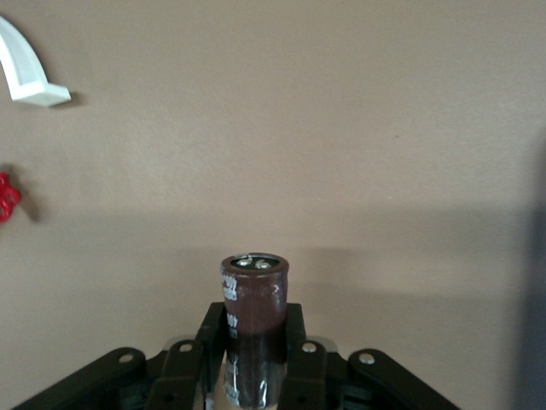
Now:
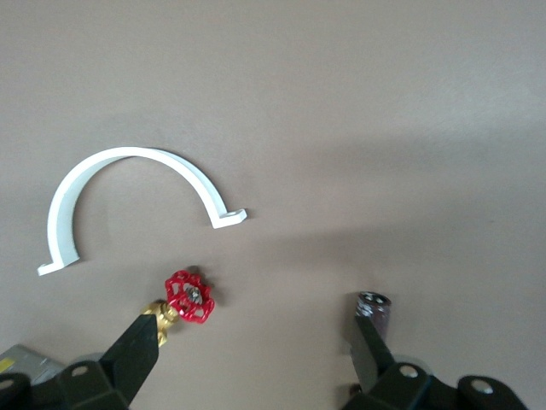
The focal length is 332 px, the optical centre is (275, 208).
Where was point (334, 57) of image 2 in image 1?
out of view
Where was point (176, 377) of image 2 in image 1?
out of view
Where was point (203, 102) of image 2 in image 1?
out of view
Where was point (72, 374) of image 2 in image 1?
on the gripper
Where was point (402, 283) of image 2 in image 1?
[272, 215]
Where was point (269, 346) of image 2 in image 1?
[90, 288]
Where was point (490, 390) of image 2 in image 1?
on the gripper
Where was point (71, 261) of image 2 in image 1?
out of view
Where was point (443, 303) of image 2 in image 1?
[329, 253]
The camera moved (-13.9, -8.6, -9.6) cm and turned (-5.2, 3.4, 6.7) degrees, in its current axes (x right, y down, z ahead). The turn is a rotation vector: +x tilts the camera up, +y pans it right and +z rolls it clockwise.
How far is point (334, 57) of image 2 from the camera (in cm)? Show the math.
Match in image 1: out of view, so can't triangulate
Estimated depth ≈ 28.6 cm
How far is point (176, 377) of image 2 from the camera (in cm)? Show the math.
Match in image 1: out of view, so can't triangulate
Estimated depth ≈ 34.6 cm
